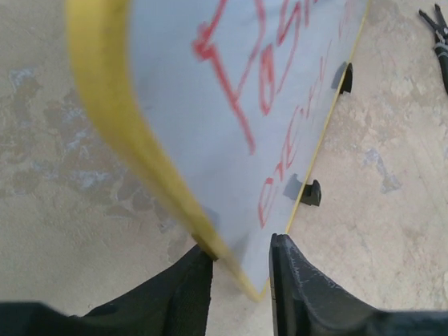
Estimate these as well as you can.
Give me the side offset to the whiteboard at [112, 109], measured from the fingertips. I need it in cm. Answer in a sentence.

Seen from the wrist camera, the whiteboard at [112, 109] is offset from the fingertips by 1.7 cm left.

